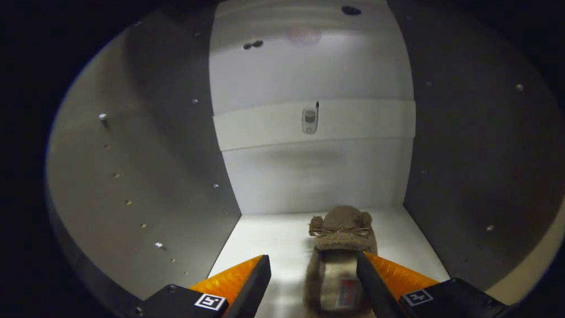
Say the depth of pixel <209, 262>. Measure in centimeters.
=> 22 centimeters
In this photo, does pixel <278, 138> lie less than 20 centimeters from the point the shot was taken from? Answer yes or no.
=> No
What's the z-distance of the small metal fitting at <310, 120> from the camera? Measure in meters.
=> 0.28 meters
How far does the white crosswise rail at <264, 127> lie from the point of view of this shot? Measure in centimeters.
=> 30 centimeters
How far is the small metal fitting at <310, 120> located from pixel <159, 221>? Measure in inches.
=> 10 inches
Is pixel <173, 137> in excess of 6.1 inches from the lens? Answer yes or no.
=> Yes
